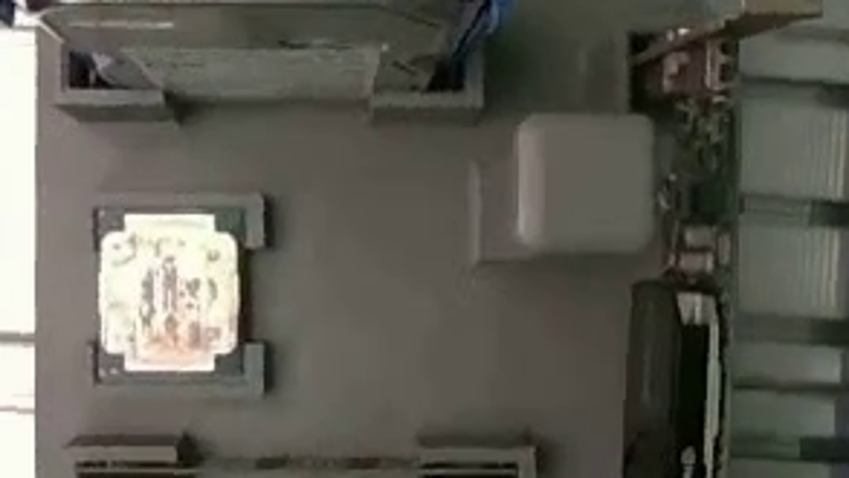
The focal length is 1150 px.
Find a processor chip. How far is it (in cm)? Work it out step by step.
Position in the image: (169, 288)
Edge pixels: (169, 212), (169, 372)
Size in pixels = 372 - 212 = 160 px
Actual size ≈ 4.9 cm
Distance = focal length × actual size / size in pixels = 1150 × 4.9 / 160 = 35.2 cm
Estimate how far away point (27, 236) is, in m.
0.372
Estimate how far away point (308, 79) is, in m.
0.310
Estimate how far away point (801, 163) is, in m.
0.378
